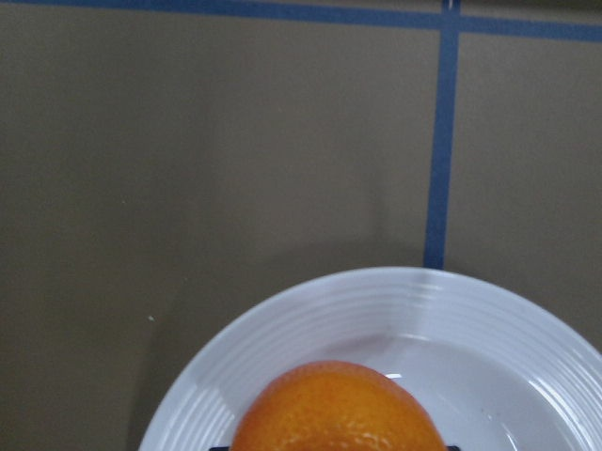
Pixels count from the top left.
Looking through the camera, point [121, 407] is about 213mm away.
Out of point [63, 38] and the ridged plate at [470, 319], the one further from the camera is point [63, 38].
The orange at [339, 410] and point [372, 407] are 10mm apart.
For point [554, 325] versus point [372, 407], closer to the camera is point [372, 407].
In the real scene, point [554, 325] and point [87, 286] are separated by 215mm, point to point.
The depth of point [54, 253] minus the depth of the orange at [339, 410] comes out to 90mm.
